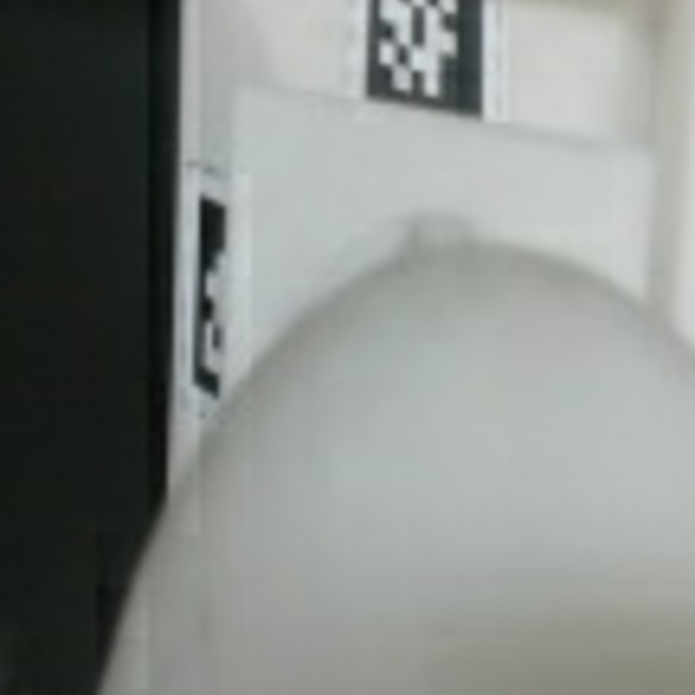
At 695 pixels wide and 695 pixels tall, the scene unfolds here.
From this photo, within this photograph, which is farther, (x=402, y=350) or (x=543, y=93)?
(x=543, y=93)

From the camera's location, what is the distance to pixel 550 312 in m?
0.083

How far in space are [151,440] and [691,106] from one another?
0.107m

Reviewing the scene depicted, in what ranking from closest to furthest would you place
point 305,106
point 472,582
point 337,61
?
point 472,582 < point 305,106 < point 337,61

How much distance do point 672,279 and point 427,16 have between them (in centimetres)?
5.0

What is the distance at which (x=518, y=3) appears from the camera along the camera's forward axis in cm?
18.2

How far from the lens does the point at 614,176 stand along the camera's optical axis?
134 mm

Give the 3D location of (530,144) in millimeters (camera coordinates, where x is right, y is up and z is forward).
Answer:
(24, 15, 133)

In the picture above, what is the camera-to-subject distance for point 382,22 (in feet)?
0.587

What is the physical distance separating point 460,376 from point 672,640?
0.020 meters

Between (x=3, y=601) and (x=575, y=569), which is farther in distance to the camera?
(x=3, y=601)

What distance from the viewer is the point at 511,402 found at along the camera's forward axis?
0.261ft

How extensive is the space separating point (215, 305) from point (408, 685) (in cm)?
11.6

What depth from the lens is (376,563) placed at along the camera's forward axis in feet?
0.255

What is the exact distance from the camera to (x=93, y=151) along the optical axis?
7.67 inches

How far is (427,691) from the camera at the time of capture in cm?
7.6

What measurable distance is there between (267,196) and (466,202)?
1.03 inches

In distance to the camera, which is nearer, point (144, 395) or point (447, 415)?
point (447, 415)

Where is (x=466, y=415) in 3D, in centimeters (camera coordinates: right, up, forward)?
(0.9, -0.3, 7.9)

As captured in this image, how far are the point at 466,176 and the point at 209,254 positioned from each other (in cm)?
6.9

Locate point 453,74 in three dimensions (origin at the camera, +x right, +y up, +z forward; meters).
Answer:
(0.019, 0.027, 0.178)

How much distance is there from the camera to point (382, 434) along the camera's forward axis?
0.261ft

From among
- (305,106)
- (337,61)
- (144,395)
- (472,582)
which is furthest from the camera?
(144,395)
